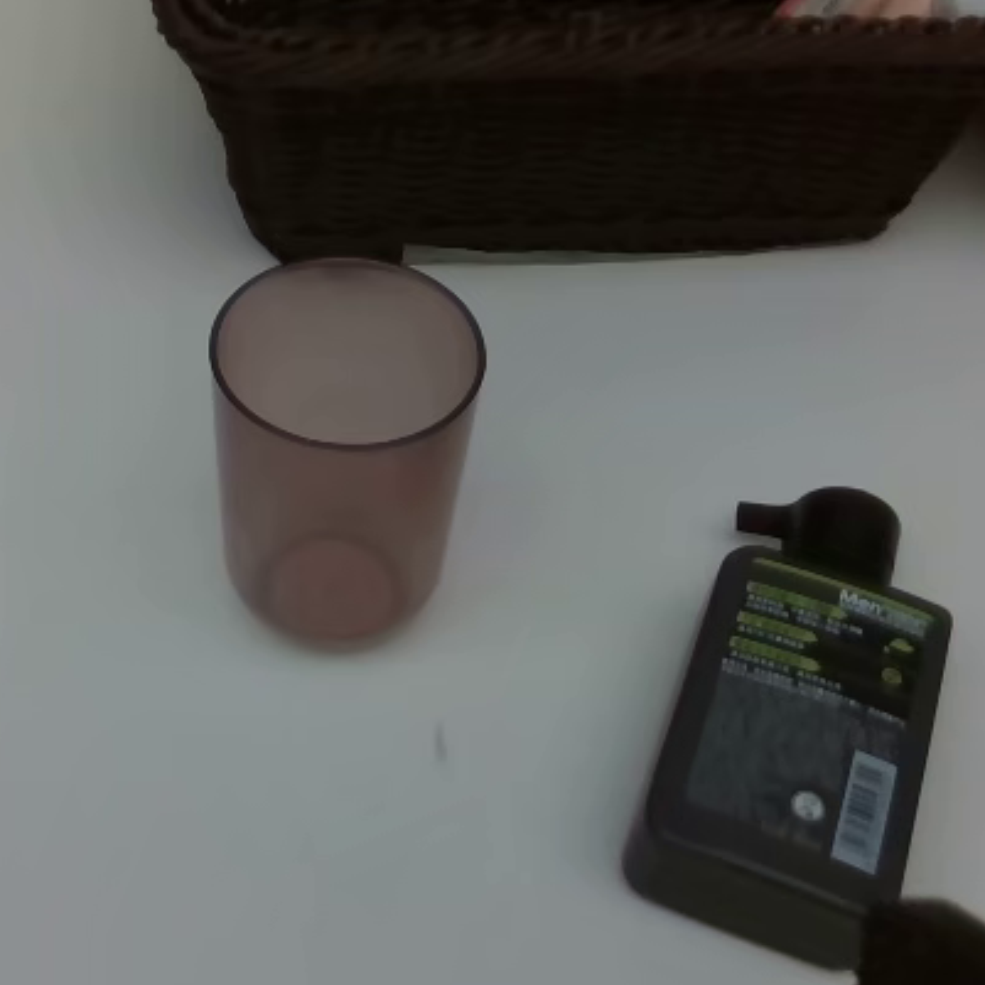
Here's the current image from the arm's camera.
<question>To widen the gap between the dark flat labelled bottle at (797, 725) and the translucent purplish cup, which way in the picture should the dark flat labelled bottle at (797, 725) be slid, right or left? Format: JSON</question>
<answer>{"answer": "right"}</answer>
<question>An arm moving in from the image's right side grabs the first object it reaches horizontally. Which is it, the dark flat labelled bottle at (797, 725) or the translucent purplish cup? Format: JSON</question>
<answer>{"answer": "the dark flat labelled bottle"}</answer>
